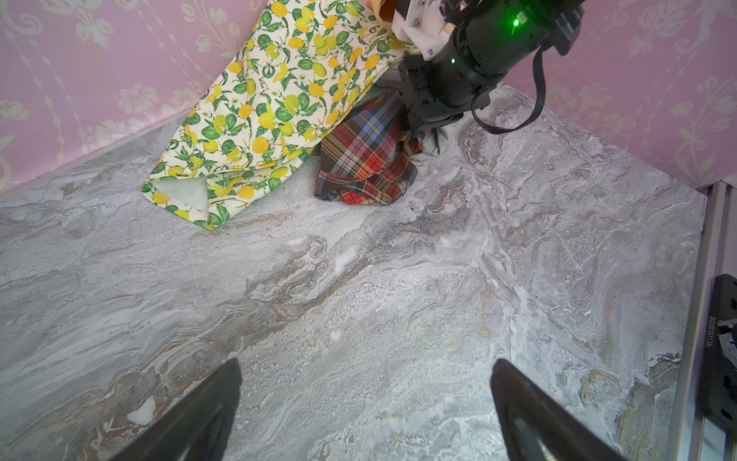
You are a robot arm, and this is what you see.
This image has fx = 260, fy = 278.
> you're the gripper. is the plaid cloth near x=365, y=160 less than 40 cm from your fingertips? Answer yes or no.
Yes
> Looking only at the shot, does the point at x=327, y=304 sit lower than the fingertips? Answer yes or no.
No
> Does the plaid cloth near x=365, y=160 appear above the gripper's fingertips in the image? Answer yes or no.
Yes
